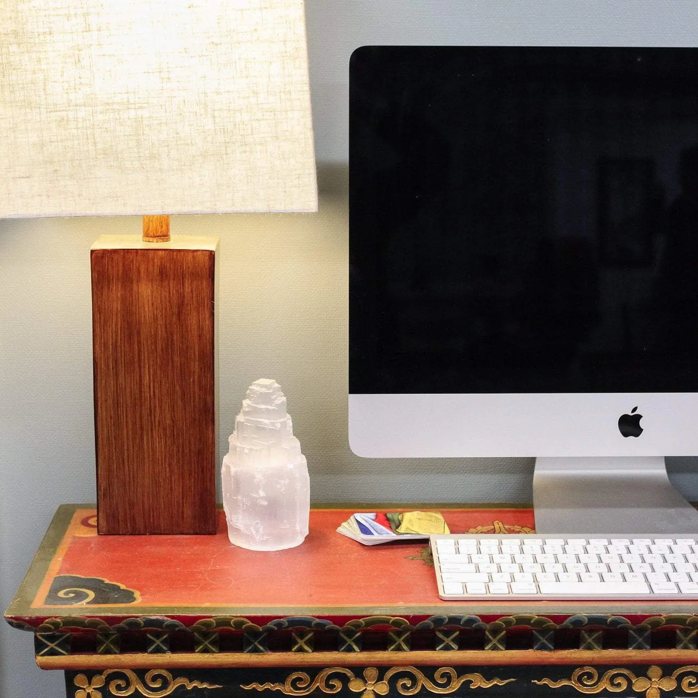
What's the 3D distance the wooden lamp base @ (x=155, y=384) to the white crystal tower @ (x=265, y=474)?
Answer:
11.7 cm
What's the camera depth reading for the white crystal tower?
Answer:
107.0 cm
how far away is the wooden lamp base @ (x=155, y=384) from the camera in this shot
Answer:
108.3 cm
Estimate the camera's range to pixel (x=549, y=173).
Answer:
106.1 cm
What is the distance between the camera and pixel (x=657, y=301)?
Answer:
107.8 cm
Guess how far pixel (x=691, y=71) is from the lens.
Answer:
105.4 cm
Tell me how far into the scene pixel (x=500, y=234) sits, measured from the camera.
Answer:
106.5 cm
